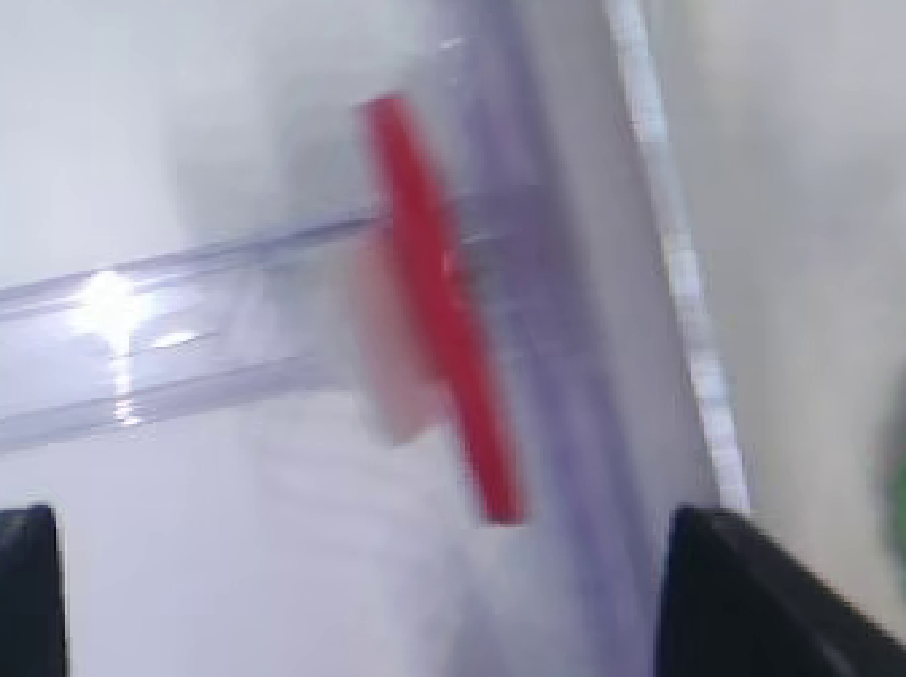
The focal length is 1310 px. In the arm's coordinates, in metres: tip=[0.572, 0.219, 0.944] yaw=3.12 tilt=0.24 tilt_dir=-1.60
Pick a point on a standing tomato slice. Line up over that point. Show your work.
Standing tomato slice: at (436, 302)
Where the gripper would land: (349, 280)
Gap right in the picture ≈ 0.015 m
Gap up in the picture ≈ 0.005 m
Picture right, in the arm's axes = (cos(yaw), sin(yaw)) = (cos(3.12), sin(3.12)) = (-1.000, 0.022)
Picture up, in the arm's axes = (-sin(yaw), cos(yaw)) = (-0.022, -1.000)
Move = gap right * picture right + gap up * picture up = 0.015 * (-1.000, 0.022) + 0.005 * (-0.022, -1.000) = (-0.015, -0.005) m
New position = tip + move = (0.572, 0.219) + (-0.015, -0.005) = (0.557, 0.214) m
Length of the move = sqrt((-0.015)^2 + (-0.005)^2) = 0.016 m
Lined up before moving (within 0.02 m)? 0.016 < 0.02, so yes
